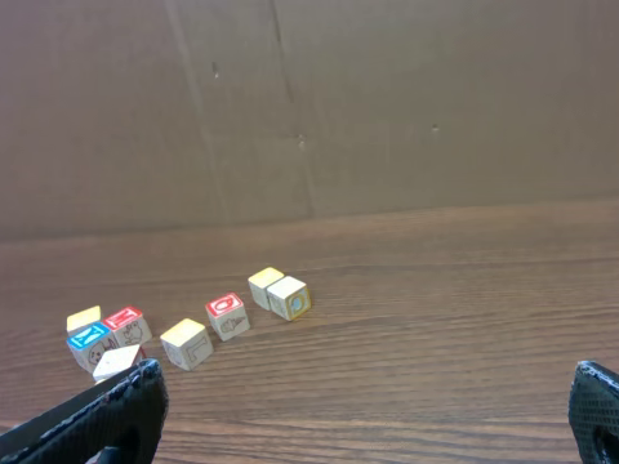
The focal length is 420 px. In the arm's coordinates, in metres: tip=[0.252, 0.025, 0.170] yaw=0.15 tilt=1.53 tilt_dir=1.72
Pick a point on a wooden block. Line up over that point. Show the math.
Wooden block: pixel (186, 342)
Going straight down, the gripper lands: below the picture
Offset right in the picture ≈ -0.180 m
Offset up in the picture ≈ 0.214 m
Picture right, in the arm's axes = (cos(yaw), sin(yaw)) = (cos(0.15), sin(0.15)) = (0.989, 0.149)
Picture up, in the arm's axes = (-sin(yaw), cos(yaw)) = (-0.149, 0.989)
Move = offset right · picture right + offset up · picture up = -0.180 · (0.989, 0.149) + 0.214 · (-0.149, 0.989) = (-0.210, 0.185) m
Target = tip + move = (0.252, 0.025) + (-0.210, 0.185) = (0.042, 0.210) m
Distance to move = √((-0.210)² + 0.185²) = 0.280 m
Lined up already (within 0.02 m)? 0.280 ≥ 0.02, so no
